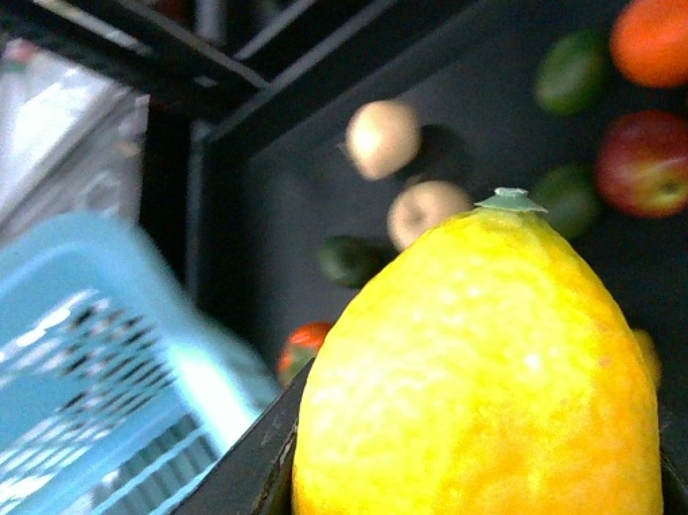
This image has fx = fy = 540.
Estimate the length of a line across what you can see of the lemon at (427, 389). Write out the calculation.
True size ≈ 4.7 cm
Endpoints: (304, 389), (656, 389)
Apparent size = 656 − 304 = 352 px
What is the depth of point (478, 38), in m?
0.607
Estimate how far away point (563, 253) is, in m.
0.072
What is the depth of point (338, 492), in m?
0.063
